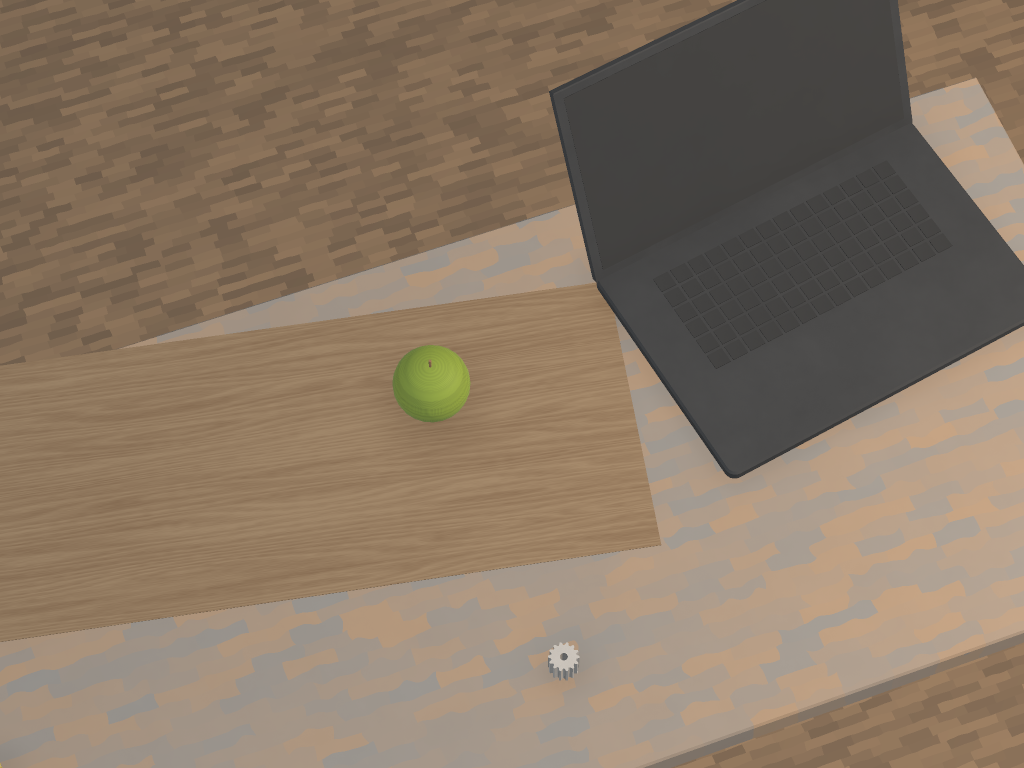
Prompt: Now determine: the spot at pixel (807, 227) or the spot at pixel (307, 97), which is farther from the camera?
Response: the spot at pixel (307, 97)

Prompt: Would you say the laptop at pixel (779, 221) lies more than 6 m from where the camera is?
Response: no

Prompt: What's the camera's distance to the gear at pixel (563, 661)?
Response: 2.27 m

